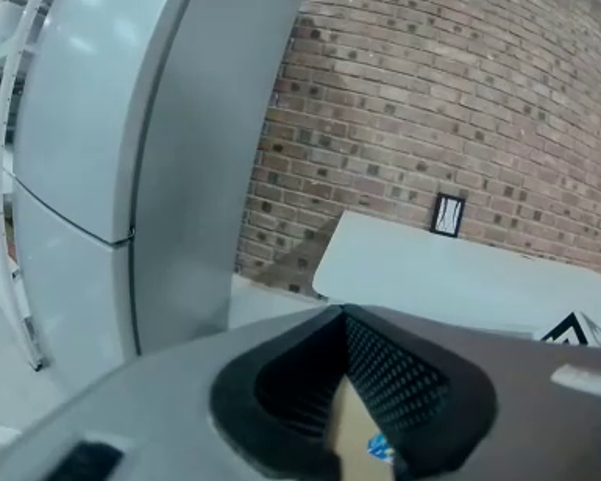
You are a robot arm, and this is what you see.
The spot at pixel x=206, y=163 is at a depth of 54 cm.
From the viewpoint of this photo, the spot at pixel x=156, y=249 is 47 cm away.
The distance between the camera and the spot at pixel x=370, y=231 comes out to 63 cm.
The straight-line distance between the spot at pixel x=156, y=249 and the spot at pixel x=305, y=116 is 64 cm.
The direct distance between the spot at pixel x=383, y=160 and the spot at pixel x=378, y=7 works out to 62 cm.
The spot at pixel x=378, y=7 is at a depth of 59 cm.
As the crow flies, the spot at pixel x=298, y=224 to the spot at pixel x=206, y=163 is 44 cm.
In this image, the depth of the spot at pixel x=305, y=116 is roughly 78 cm.
